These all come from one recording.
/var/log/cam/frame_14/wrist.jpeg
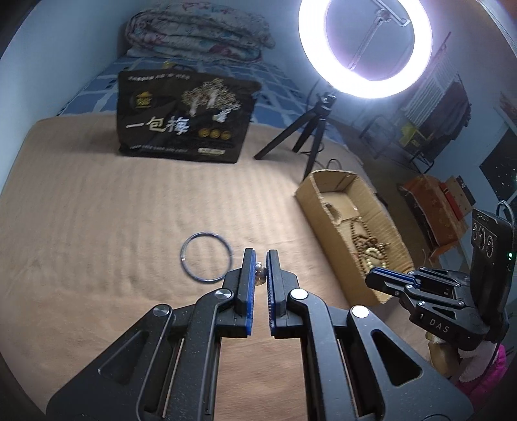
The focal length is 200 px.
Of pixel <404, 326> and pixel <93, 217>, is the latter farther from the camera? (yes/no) No.
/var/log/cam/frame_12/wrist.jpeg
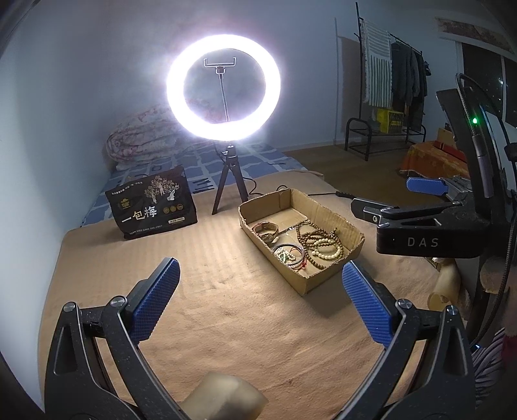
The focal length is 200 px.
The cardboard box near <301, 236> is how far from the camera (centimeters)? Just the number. 45.0
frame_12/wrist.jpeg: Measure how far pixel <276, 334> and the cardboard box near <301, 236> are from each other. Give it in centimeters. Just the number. 23.6
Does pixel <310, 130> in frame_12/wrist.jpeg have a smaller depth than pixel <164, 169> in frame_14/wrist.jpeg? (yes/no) No.
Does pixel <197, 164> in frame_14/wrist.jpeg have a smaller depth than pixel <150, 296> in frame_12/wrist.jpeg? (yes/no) No.
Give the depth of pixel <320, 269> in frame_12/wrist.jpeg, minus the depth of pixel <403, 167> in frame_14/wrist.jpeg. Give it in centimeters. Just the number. -166.5
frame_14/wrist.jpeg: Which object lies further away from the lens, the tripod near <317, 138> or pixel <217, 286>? tripod near <317, 138>
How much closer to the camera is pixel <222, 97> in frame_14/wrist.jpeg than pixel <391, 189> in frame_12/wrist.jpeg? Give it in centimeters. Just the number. 97.9
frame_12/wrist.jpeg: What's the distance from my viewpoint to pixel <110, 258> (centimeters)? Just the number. 41.1
